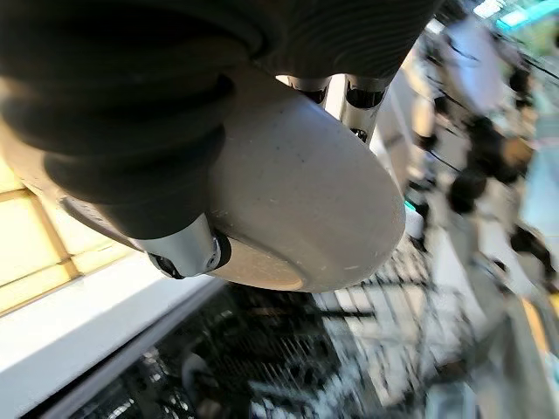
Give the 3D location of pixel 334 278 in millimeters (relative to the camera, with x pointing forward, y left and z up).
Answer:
(107, -26, -22)

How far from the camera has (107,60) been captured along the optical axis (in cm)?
4.5

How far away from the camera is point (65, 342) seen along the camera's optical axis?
0.792 feet

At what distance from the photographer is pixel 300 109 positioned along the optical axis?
8.1 centimetres

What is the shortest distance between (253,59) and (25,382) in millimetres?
290

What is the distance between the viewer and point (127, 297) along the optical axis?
294 millimetres

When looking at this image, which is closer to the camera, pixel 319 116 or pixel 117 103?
pixel 117 103

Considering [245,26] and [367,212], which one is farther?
[367,212]

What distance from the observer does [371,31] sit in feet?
0.239

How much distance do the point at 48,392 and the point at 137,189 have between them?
26.3cm

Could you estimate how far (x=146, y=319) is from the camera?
0.979ft

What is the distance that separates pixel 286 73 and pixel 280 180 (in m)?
0.032

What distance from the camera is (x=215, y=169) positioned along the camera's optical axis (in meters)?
0.079

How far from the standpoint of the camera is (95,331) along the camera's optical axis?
10.29 inches

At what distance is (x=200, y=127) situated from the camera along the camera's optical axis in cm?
6.3

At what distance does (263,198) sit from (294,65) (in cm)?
3.9

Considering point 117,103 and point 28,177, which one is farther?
point 28,177

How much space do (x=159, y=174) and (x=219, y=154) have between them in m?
0.019

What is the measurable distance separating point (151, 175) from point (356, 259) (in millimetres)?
75

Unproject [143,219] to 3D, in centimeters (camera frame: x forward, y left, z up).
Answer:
(6.8, 3.0, 0.0)

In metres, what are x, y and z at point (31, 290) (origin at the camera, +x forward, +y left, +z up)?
(0.650, 0.559, -0.165)
